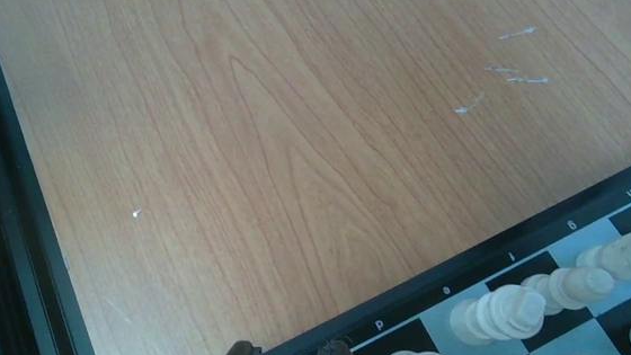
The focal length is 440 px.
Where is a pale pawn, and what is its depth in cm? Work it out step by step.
Position in the image: (570, 289)
Endpoints: (565, 268), (573, 309)
Size in the image = √((573 - 565)² + (309 - 268)²) = 42 px
True size ≈ 1.5 cm
Depth = focal length · true size / size in the image = 440 · 1.5 / 42 = 15.7 cm
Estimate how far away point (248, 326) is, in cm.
20.1
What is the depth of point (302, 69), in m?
0.24
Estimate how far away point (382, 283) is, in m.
0.20
